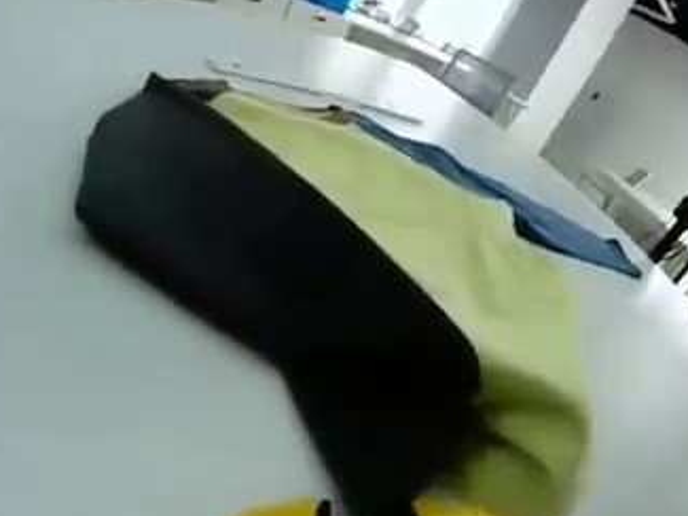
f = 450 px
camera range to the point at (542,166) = 32.0 inches.
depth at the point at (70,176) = 7.7 inches.
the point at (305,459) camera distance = 5.1 inches.
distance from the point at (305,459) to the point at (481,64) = 124.8 inches.
